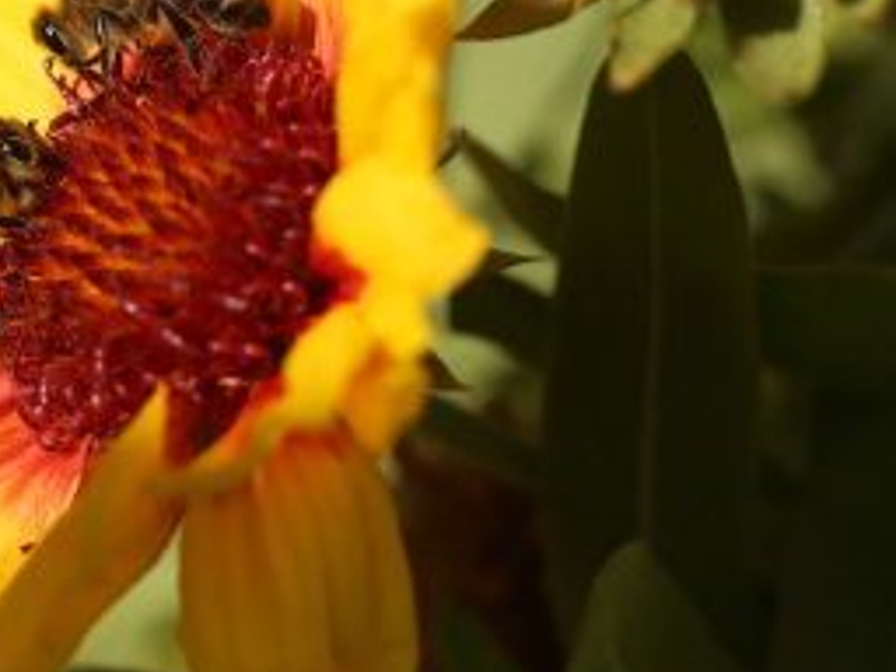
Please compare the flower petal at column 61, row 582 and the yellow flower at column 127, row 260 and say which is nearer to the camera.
the flower petal
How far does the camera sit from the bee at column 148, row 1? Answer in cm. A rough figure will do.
roughly 16 cm
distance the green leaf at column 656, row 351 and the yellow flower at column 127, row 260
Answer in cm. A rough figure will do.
roughly 3 cm
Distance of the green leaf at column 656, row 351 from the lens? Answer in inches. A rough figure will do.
roughly 6 in
